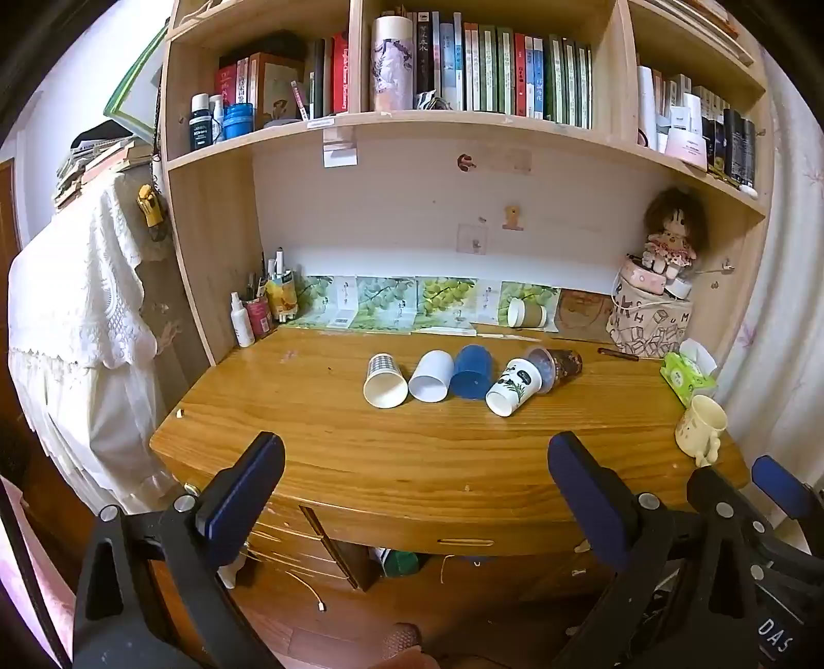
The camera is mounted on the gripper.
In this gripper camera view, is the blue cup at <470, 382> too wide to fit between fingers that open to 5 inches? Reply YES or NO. NO
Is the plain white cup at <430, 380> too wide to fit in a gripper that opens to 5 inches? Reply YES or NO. NO
